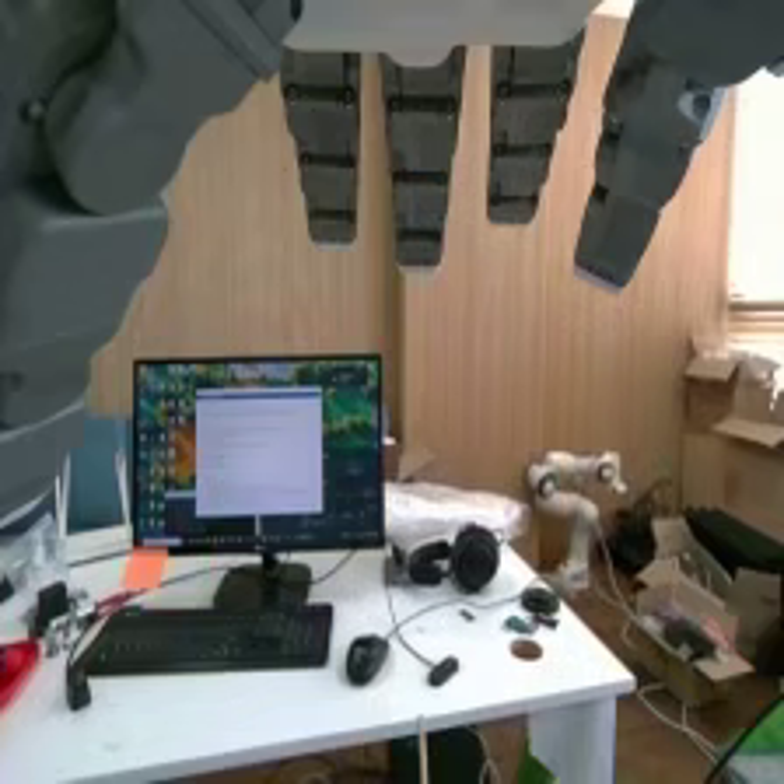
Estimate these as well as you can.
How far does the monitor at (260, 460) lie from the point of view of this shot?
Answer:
Roughly 103.4 centimetres
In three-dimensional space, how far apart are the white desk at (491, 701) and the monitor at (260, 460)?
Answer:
Roughly 58.3 centimetres
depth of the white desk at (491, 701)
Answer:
Roughly 76.5 centimetres
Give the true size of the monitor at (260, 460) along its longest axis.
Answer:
Roughly 53.1 centimetres
